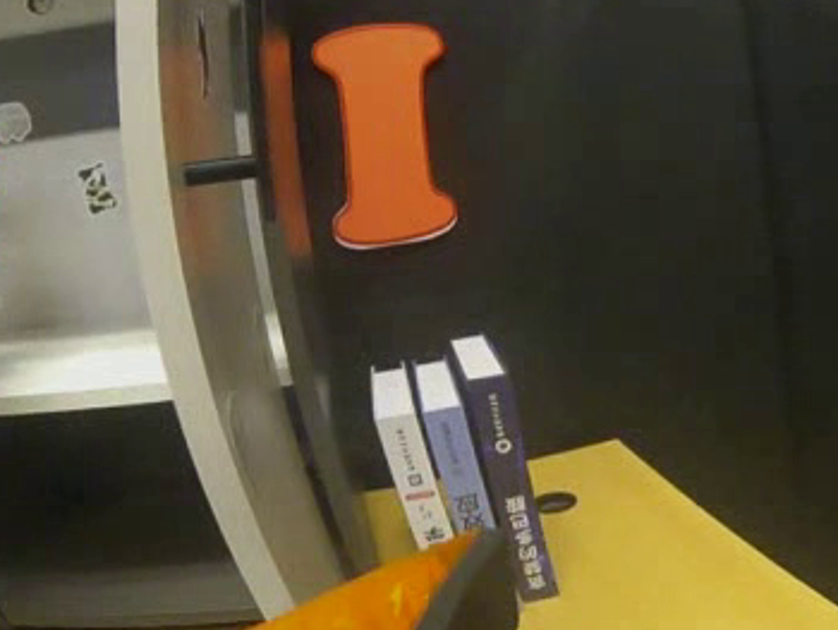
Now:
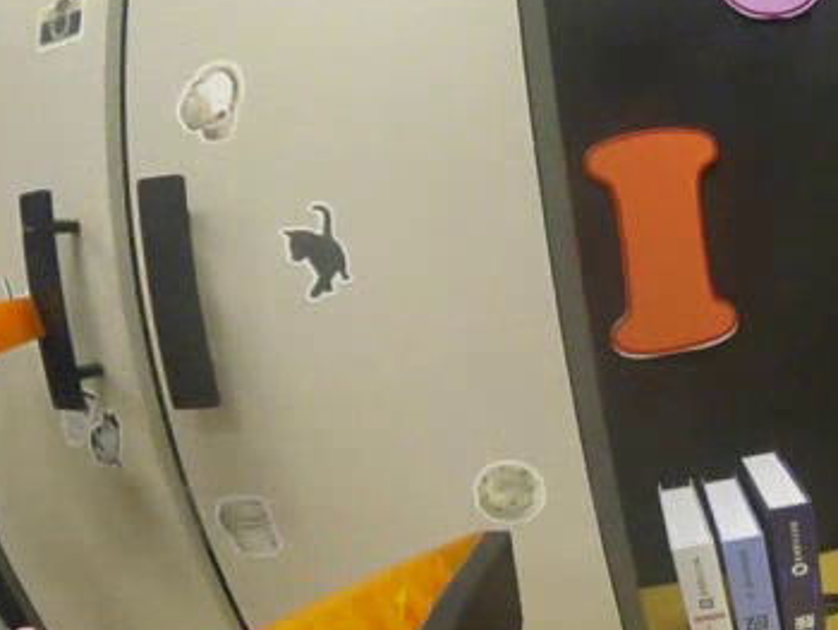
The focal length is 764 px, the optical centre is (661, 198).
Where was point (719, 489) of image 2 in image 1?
[428, 371]
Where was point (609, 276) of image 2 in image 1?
[330, 166]
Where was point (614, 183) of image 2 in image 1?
[339, 75]
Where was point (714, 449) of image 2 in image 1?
[426, 333]
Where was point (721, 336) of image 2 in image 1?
[440, 229]
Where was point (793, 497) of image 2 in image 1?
[491, 372]
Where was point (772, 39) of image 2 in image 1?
out of view
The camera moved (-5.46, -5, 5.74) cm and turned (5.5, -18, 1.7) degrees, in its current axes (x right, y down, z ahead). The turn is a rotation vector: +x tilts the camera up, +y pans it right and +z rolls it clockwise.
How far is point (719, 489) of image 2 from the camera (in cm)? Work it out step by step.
Same point in image 1: (428, 371)
Lens distortion: too large to triangulate
Depth by eye ≈ 78.5 cm
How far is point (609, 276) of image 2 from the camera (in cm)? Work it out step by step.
Same point in image 1: (330, 166)
Lens distortion: too large to triangulate
Depth by eye ≈ 105.6 cm
